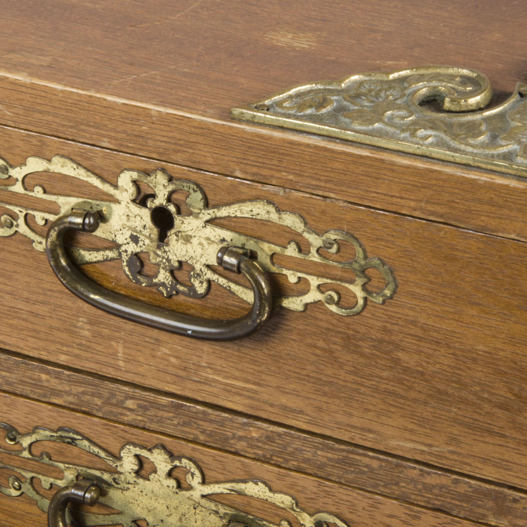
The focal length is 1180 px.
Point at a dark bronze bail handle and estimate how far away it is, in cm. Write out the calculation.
Pixel: (154, 311)
Opposite edges: (47, 258), (267, 318)
Size in pixels = sqrt((267 - 47)^2 + (318 - 258)^2) = 228 px
Real size: about 5.3 cm
Distance from the camera = focal length * real size / size in pixels = 1180 * 5.3 / 228 = 27.4 cm
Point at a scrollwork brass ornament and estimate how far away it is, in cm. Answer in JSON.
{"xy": [180, 236], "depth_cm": 27.3}
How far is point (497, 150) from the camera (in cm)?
24.4
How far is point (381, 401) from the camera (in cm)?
27.0
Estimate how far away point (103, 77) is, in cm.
27.0
